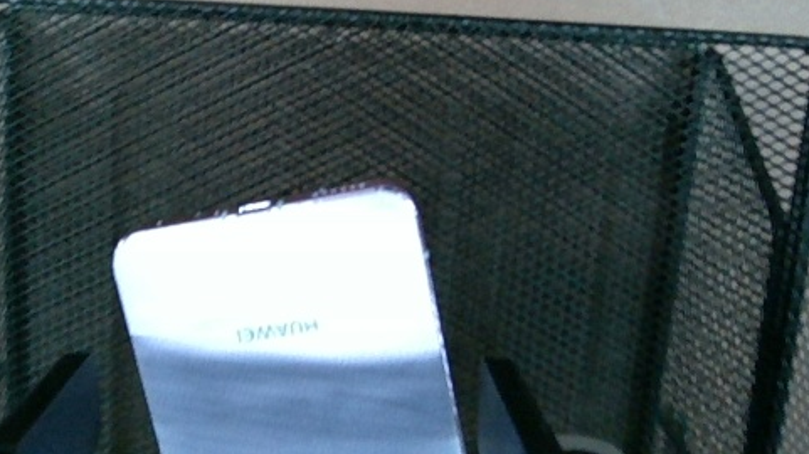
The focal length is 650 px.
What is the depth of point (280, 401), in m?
0.154
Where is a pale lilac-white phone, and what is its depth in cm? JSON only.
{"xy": [273, 305], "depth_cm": 15.1}
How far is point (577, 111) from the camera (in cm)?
22.5
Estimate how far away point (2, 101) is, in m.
0.222
